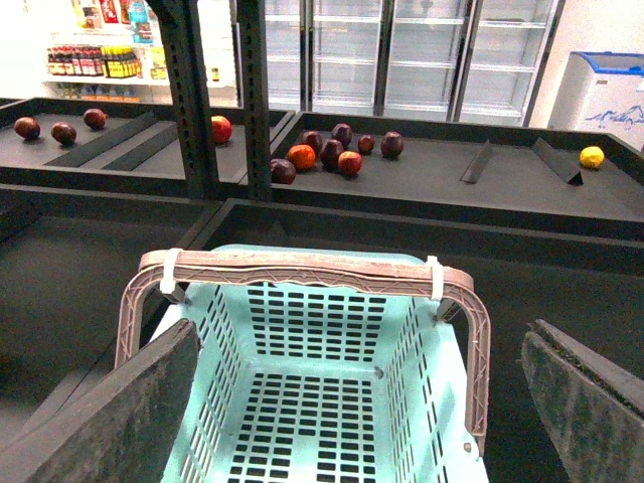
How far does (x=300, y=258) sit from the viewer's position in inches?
12.57

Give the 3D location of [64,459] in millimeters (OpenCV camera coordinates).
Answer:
(-39, 32, 60)

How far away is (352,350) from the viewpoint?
1.962 feet

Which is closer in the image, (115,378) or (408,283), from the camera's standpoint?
(115,378)

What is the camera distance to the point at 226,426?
525mm

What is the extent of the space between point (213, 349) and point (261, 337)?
0.114 meters

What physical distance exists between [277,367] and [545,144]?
1329 millimetres

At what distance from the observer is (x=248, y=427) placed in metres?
0.534

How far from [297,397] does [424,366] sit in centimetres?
21.9

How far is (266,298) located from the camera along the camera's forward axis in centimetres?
55.5

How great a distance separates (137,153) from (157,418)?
1.417m

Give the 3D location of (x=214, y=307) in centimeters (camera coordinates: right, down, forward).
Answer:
(-13.2, 7.5, 49.7)

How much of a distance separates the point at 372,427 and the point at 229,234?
51.5cm

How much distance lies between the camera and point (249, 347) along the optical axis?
23.67 inches

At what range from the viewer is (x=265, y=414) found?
0.546 m

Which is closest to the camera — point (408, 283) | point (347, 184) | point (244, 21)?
point (408, 283)

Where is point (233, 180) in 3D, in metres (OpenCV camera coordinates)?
(-0.215, -0.163, 0.987)

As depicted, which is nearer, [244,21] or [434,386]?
[434,386]

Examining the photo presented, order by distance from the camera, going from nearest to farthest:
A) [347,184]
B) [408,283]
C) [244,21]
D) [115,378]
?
[115,378] → [408,283] → [244,21] → [347,184]

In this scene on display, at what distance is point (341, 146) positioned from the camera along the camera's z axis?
1301 mm

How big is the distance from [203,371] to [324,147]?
0.964 metres

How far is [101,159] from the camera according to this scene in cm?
133.7
